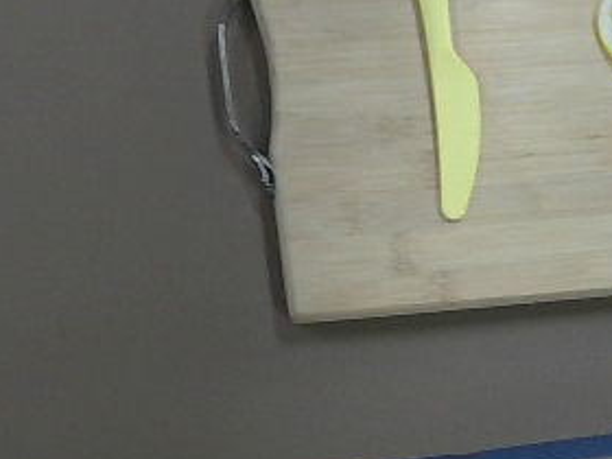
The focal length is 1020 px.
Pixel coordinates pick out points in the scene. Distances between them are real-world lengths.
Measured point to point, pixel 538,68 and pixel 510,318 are 12.3 centimetres apart.
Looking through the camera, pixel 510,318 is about 47.7 centimetres away.
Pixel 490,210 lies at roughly 47.4 centimetres from the camera.
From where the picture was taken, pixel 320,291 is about 45.4 centimetres away.
